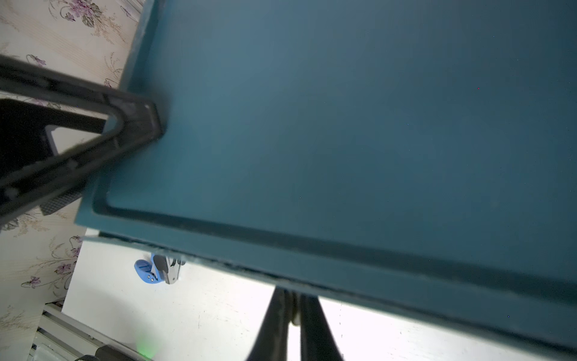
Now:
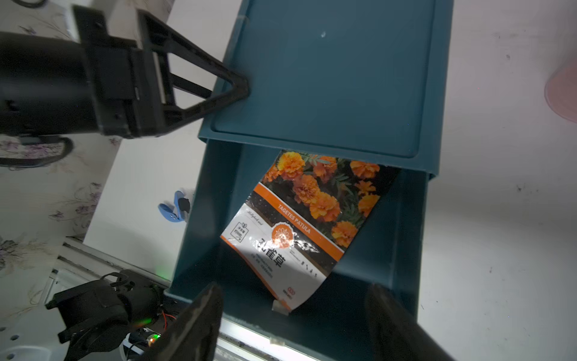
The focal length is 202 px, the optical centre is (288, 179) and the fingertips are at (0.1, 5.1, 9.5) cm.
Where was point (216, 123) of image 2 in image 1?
[108, 191]
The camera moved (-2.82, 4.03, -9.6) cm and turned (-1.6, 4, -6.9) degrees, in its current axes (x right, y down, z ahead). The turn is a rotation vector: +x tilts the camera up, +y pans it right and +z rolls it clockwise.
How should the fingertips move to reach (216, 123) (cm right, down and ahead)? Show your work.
Match in image 1: (108, 191)
Lens distortion: small
Corrected for the turn = (108, 191) rotated by (1.6, -4, 6.9) degrees = (81, 162)
Parallax in x = 81 - 216 = -135 px
Pixels from centre = 81 - 288 = -207 px
Depth = (focal length * move right - pixels from centre * move ahead) / parallax = (202 * (-2.82) - (-207) * (-9.6)) / (-135) = (-569.64 - 1987.2) / (-135) = -2556.84 / (-135) = 18.9 cm
Right of the camera: about -6.8 cm
Down from the camera: about -4.9 cm
Offset = (right, down, depth) - fingertips = (-6.8, -4.9, 18.9) - (0.1, 5.1, 9.5) = (-6.9, -10.0, 9.4) cm
Would closing now pinch that exact spot? no
